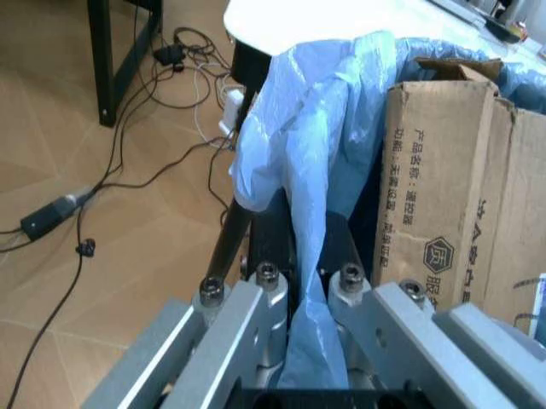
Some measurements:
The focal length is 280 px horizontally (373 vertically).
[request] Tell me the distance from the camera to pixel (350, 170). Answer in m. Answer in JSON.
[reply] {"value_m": 0.159}
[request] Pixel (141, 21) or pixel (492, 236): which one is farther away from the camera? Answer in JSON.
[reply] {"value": "pixel (141, 21)"}
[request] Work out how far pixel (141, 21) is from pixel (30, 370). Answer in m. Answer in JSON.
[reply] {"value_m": 1.422}
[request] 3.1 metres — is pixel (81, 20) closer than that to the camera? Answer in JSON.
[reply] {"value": true}
